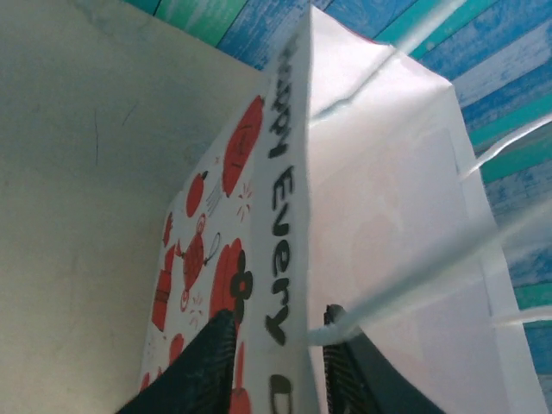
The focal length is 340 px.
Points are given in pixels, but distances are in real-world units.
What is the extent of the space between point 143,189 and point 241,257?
0.789ft

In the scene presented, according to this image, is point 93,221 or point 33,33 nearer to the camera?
point 93,221

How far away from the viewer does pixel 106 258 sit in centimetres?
30.6

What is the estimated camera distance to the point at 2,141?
286 mm

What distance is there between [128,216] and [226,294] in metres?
0.218

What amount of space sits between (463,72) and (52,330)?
0.687 meters

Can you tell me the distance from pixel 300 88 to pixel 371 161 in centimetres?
11.8

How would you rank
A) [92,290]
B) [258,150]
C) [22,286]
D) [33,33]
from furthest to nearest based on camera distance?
[33,33] → [92,290] → [22,286] → [258,150]

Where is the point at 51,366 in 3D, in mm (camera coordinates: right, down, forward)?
(-174, 123, 256)

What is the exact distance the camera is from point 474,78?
60.2 cm

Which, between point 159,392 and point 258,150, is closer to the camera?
point 159,392

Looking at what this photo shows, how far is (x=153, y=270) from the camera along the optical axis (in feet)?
1.077

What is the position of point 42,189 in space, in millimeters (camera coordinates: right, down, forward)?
(-207, -16, 293)

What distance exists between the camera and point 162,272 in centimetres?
29.7

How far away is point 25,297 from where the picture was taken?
26.1cm

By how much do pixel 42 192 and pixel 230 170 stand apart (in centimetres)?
20.6

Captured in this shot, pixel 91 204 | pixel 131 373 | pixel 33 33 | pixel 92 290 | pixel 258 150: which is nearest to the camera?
pixel 131 373

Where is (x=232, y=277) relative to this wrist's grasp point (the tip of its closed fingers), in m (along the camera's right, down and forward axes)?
(-0.021, -0.002, 0.056)

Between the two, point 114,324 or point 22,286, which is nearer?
point 22,286

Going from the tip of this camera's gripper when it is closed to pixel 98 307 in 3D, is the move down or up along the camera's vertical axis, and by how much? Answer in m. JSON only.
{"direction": "down", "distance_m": 0.053}

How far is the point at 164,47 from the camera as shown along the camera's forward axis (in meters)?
0.431

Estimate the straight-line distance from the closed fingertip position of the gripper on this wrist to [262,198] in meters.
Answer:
0.061

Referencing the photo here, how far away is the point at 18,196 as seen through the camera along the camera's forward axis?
28.0cm

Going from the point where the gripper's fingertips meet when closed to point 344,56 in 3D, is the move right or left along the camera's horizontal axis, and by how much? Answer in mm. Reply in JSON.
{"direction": "right", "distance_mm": 37}

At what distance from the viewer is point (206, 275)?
18.6 cm

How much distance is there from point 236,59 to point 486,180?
2.133 ft

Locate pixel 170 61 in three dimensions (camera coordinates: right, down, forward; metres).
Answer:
(-0.137, -0.187, 0.429)
